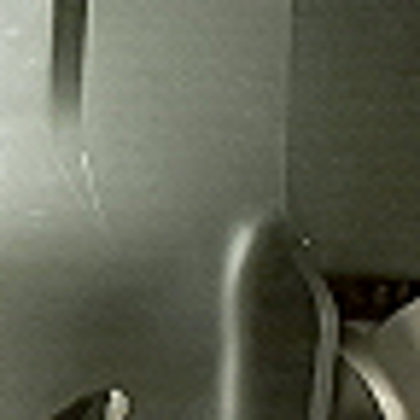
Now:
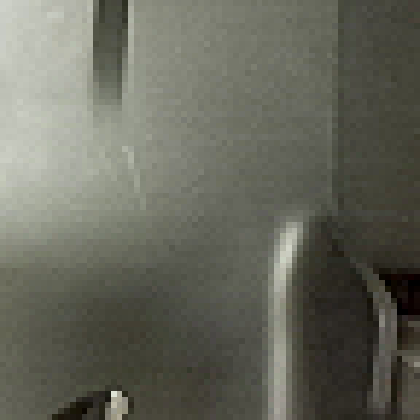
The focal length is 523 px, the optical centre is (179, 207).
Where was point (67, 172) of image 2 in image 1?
[24, 178]
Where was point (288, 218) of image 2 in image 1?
[240, 222]
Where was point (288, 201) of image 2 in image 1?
[239, 205]
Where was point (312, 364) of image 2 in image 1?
[259, 362]
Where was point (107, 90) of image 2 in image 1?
[66, 101]
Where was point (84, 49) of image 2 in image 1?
[41, 62]
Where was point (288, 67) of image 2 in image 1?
[241, 78]
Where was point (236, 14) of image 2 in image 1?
[190, 28]
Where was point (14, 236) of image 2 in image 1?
out of view
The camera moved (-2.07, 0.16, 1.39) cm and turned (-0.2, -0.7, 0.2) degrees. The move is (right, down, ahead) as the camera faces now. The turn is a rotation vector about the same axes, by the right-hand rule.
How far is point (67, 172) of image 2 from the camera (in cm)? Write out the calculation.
In image 1: (24, 178)
Lens distortion: small
Corrected for the turn = (24, 178) rotated by (0.2, 0.7, -0.2) degrees = (31, 177)
Disparity in x = 31 − 67 = -36 px
Pixels from centre = 31 − 179 = -148 px
Depth = (focal length × move right − pixels from centre × move ahead) / disparity = (523 × (-2.07) − (-148) × 1.39) / (-36) = (-1082.61 − (-205.72)) / (-36) = -876.89 / (-36) = 24.4 cm
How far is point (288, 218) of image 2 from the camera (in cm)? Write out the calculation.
In image 1: (240, 222)
Lens distortion: small
Corrected for the turn = (240, 222) rotated by (0.2, 0.7, -0.2) degrees = (247, 220)
Disparity in x = 247 − 288 = -41 px
Pixels from centre = 247 − 179 = 68 px
Depth = (focal length × move right − pixels from centre × move ahead) / disparity = (523 × (-2.07) − 68 × 1.39) / (-41) = (-1082.61 − 94.52) / (-41) = -1177.13 / (-41) = 28.7 cm
